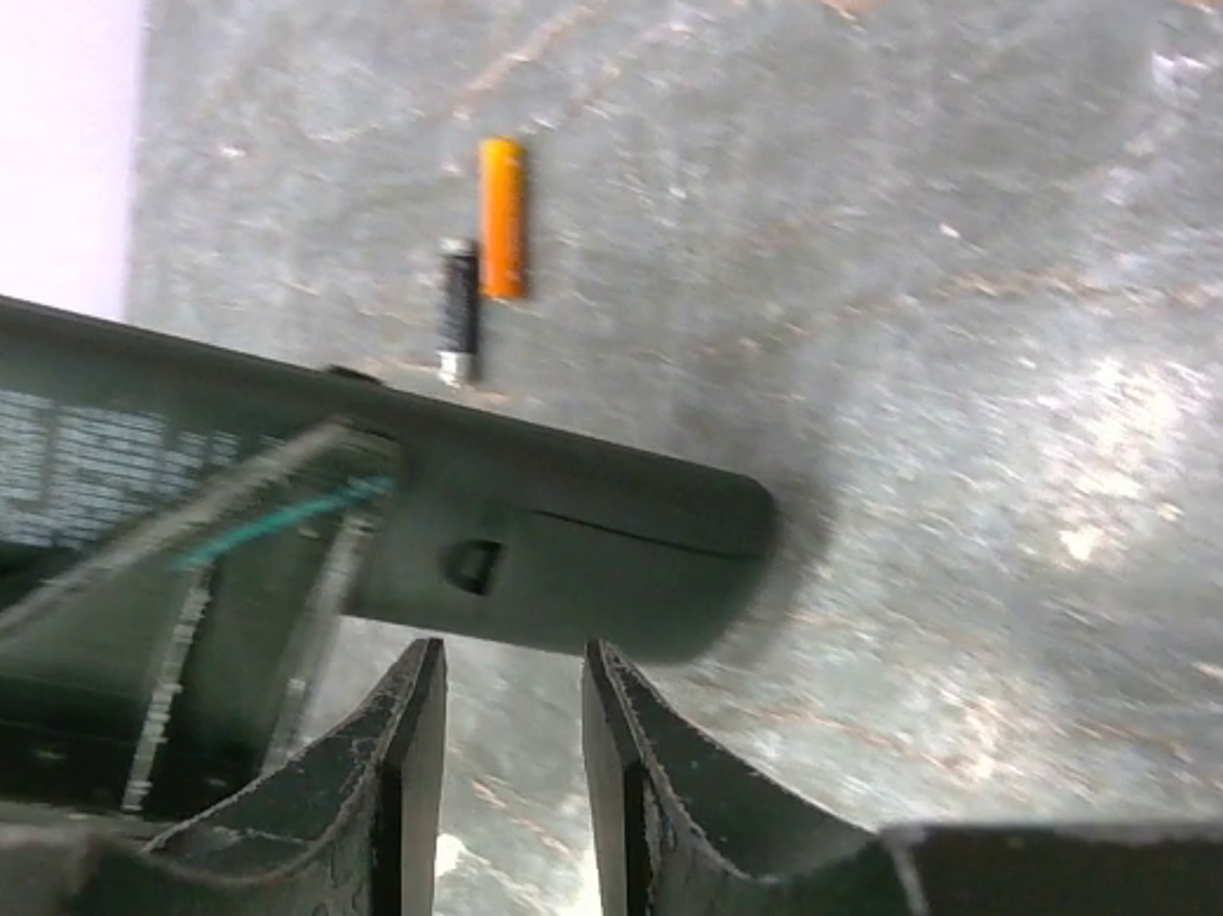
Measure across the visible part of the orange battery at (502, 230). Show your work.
Real span ≈ 4.3 cm
Edges: (502, 139), (502, 297)
Apparent span = 297 - 139 = 158 px
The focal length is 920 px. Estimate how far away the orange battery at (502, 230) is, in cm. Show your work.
Depth = focal length × real span / apparent span = 920 × 4.3 / 158 = 25.0 cm
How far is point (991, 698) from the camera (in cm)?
17.0
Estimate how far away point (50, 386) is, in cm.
13.6
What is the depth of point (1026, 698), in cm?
16.5
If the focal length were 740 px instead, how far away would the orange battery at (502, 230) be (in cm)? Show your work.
Depth = focal length × real span / apparent span = 740 × 4.3 / 158 = 20.1 cm
